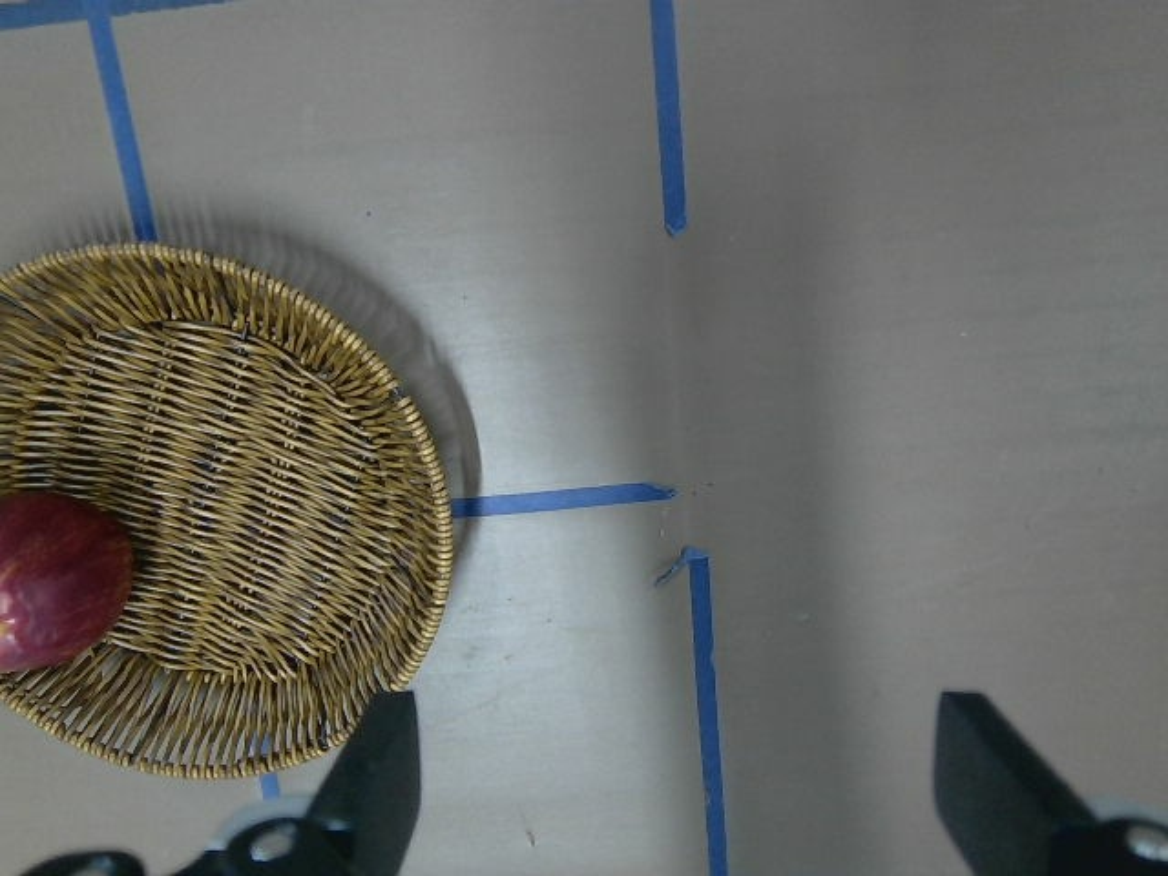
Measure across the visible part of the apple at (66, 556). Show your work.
True size ≈ 7.1 cm
Endpoints: (66, 497), (66, 661)
Size in the image = 661 - 497 = 164 px
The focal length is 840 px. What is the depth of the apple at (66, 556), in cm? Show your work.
Distance = focal length * true size / size in the image = 840 * 7.1 / 164 = 36.4 cm
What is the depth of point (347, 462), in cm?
39.8
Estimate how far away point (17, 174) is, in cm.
37.1
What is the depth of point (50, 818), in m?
0.453
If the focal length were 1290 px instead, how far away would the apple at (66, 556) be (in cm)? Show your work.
Distance = focal length * true size / size in the image = 1290 * 7.1 / 164 = 55.8 cm
